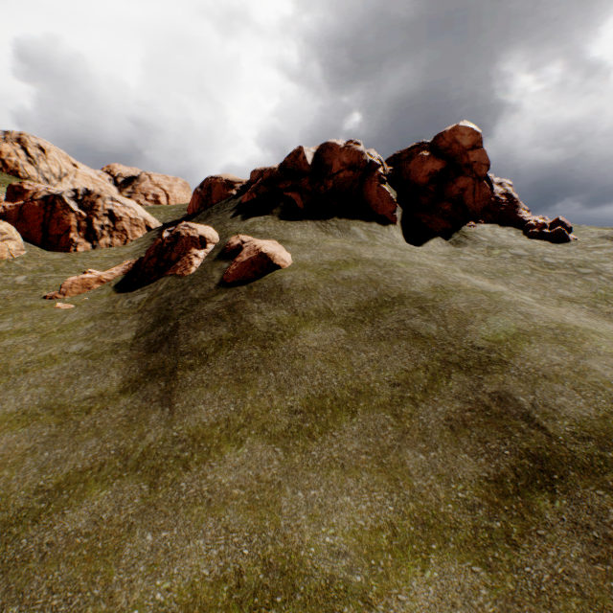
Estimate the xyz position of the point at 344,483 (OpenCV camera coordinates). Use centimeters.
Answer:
(84, 393, 682)

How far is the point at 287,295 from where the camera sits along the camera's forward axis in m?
12.1

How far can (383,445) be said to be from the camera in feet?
24.8

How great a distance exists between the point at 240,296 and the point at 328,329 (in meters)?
3.88

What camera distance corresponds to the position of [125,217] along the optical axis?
28.9m

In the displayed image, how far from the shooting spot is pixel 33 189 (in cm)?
2816

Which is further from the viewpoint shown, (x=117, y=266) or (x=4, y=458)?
(x=117, y=266)

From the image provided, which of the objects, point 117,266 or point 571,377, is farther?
point 117,266

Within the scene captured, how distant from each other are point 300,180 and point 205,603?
2132 cm

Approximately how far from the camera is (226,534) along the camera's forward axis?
19.4 ft

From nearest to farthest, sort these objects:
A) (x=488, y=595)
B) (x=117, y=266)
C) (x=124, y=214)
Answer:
(x=488, y=595), (x=117, y=266), (x=124, y=214)

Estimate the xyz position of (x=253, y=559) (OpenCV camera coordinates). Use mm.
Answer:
(-968, 4614, 5582)

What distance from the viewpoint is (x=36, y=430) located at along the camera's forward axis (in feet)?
28.7

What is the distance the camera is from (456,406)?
324 inches

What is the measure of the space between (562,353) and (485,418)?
365cm

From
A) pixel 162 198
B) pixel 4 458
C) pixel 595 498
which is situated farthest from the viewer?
pixel 162 198

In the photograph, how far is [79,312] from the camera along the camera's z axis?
15.5 meters

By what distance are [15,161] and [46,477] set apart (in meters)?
58.1

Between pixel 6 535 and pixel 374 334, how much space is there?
1023 cm

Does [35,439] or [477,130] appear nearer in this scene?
[35,439]

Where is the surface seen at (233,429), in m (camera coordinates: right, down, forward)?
(-1.88, 3.16, 7.87)

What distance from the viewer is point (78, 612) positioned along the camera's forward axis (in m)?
5.02

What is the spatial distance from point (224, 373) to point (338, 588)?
5.88 meters
